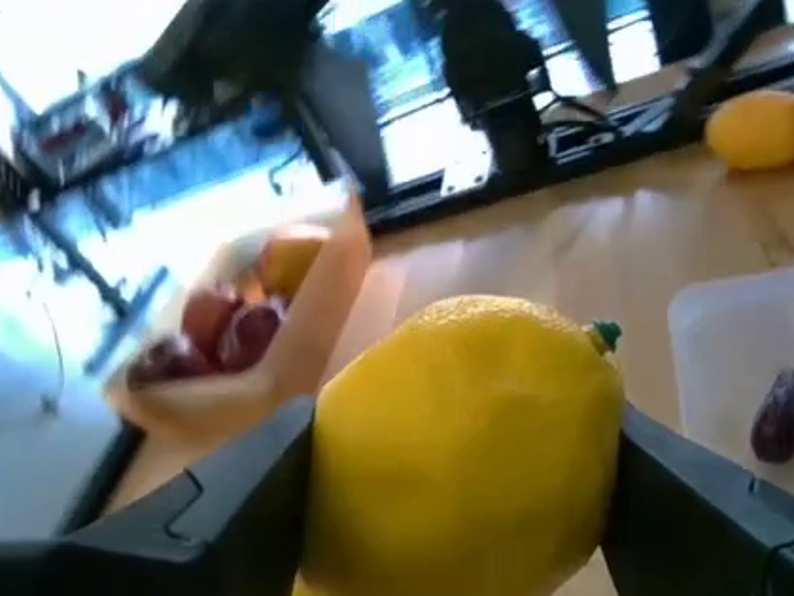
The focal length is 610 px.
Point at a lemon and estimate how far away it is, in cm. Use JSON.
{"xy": [766, 129], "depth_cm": 43.4}
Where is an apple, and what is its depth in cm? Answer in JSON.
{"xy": [212, 303], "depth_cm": 55.0}
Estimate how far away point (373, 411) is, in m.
0.089
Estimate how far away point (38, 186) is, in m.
2.166
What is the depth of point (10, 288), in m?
3.761
